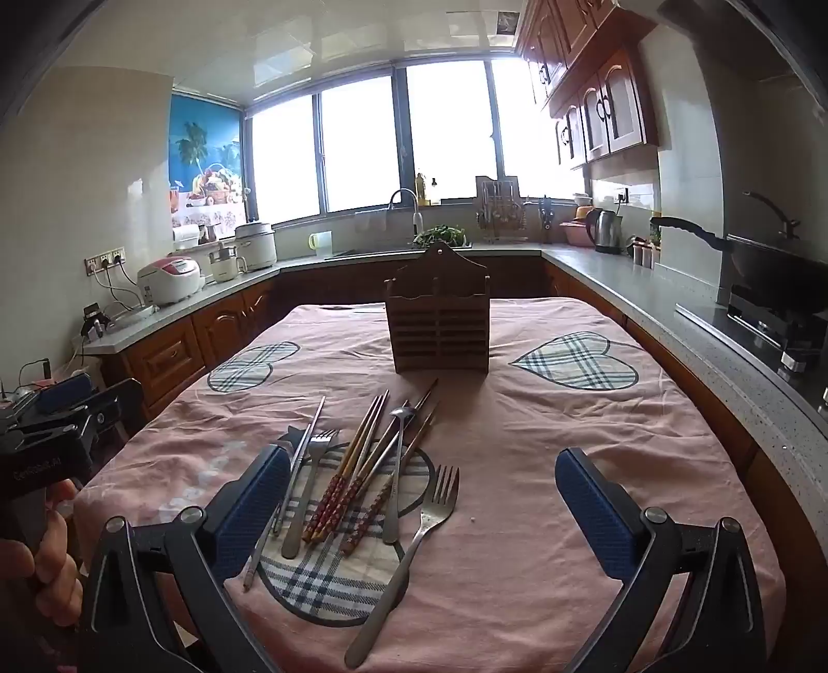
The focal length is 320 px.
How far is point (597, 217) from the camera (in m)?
1.360
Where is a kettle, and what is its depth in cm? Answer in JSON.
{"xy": [605, 239], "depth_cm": 133.8}
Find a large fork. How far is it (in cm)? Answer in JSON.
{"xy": [441, 494], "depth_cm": 26.1}
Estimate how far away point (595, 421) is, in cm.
31.3
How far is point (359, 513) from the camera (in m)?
0.247
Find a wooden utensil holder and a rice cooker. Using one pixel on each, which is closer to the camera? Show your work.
Wooden utensil holder: pixel (435, 297), depth: about 43.0 cm
Rice cooker: pixel (171, 279), depth: about 106.3 cm
Compare the depths: 43.0 < 106.3
Closer: wooden utensil holder
